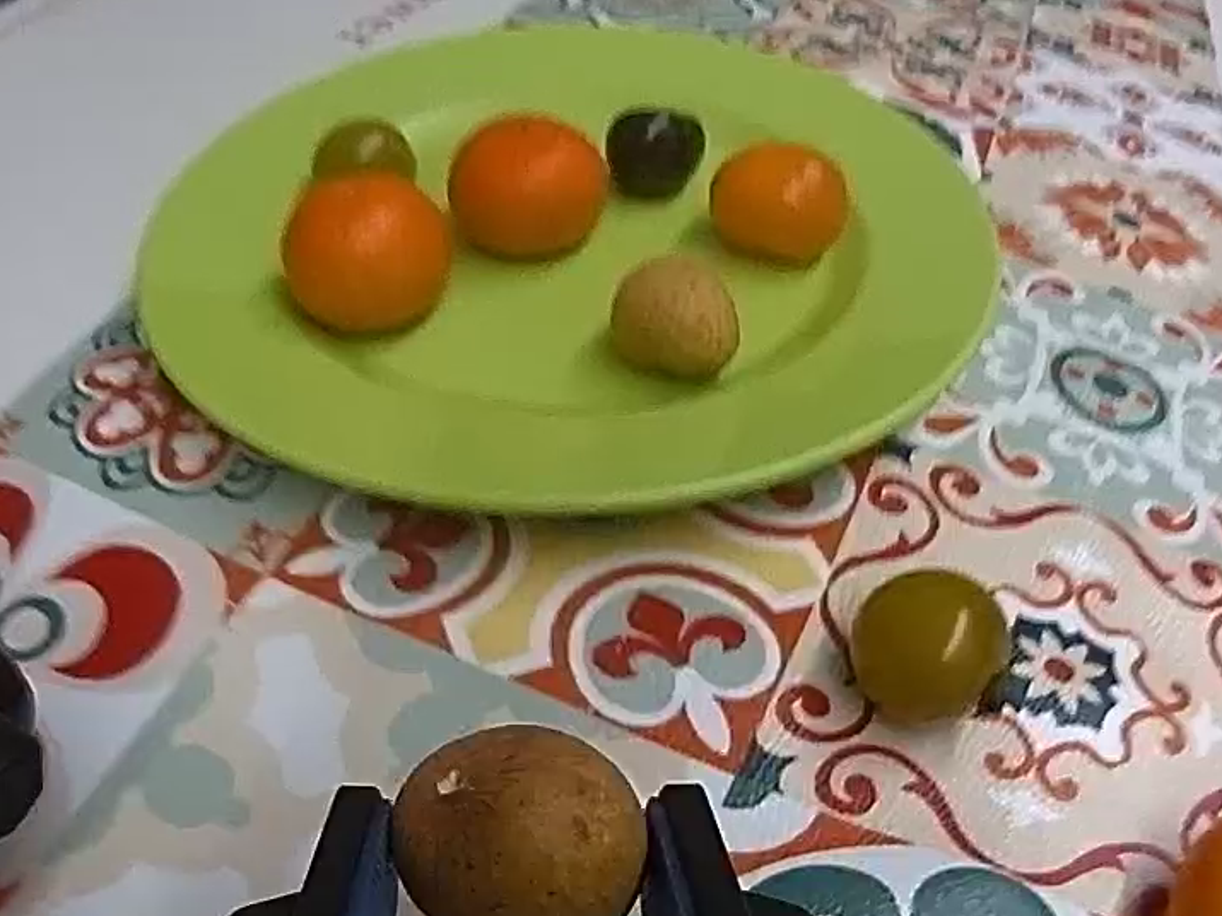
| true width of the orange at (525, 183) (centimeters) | 4 |
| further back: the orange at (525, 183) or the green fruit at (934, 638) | orange |
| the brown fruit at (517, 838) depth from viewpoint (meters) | 0.10 |
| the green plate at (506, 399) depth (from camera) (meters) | 0.23 |
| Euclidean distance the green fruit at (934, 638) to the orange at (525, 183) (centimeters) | 15 |
